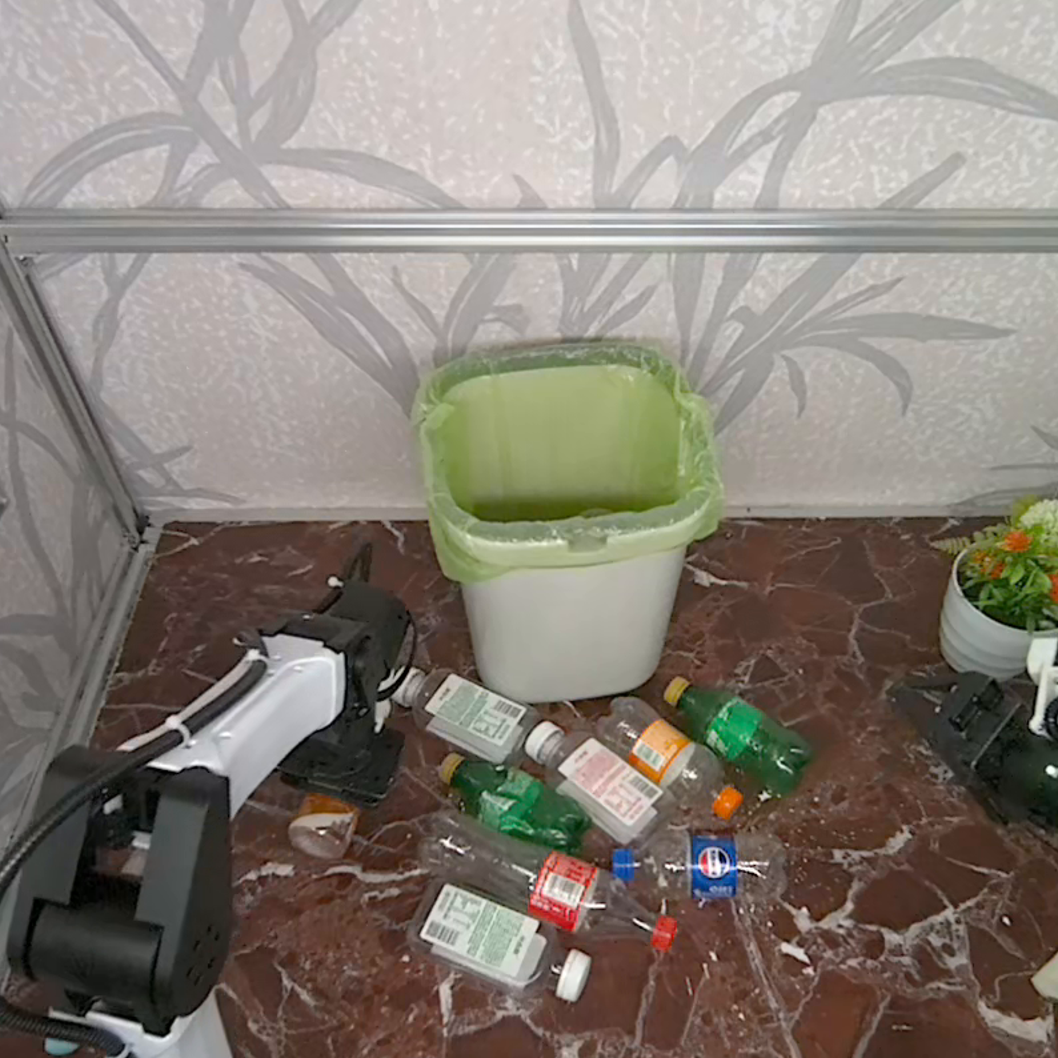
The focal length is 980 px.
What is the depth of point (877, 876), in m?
0.938
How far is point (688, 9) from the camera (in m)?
0.842
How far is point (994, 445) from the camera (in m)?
1.217
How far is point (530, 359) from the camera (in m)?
0.970
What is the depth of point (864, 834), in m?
0.968
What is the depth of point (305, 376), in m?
1.126
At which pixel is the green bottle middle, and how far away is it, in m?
(513, 804), 0.941 m
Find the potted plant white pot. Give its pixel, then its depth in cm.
(1021, 578), 95.2 cm
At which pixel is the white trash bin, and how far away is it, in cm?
(568, 632), 101.1 cm
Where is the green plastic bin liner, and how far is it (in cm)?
(530, 455), 104.4 cm
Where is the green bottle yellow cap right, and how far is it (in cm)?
(764, 754), 96.5 cm
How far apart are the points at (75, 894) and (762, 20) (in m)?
0.855
